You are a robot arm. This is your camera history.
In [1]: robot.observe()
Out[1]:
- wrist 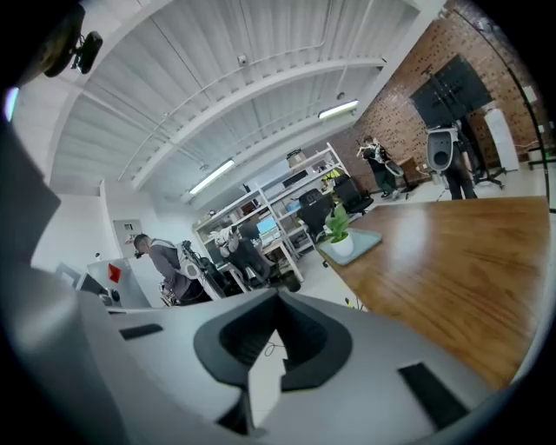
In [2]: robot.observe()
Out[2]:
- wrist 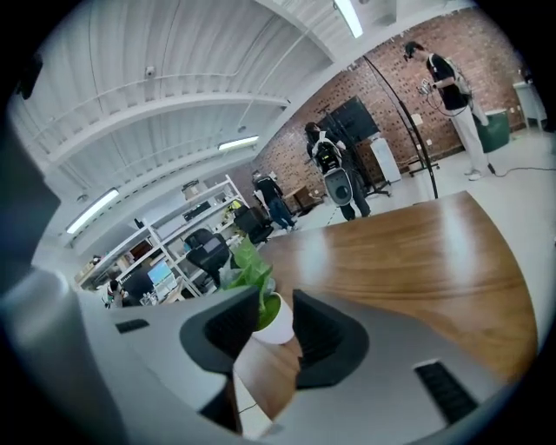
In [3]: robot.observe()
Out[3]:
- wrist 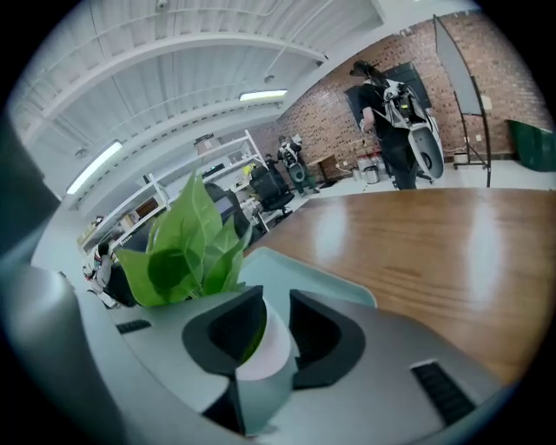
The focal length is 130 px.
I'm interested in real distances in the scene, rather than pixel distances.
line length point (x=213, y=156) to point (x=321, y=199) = 8.7 ft
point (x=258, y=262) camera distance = 1.2 ft
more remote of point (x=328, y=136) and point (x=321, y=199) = point (x=328, y=136)
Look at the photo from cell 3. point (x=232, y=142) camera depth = 7.4 ft
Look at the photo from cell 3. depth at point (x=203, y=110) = 6.6 ft
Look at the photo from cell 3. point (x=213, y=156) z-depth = 7.8 ft
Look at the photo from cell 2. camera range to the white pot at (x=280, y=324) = 0.7 ft
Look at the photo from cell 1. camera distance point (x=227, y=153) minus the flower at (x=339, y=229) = 7.2 ft
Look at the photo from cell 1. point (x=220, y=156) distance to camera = 8.8 ft
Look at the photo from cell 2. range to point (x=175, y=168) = 8.0 ft
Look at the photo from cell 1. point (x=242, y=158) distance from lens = 10.1 ft
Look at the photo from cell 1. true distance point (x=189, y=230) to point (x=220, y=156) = 6.6 ft
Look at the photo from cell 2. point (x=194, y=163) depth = 9.8 ft
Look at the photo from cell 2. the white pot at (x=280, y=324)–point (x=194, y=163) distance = 12.9 ft
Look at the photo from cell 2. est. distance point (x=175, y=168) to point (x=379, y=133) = 14.5 ft
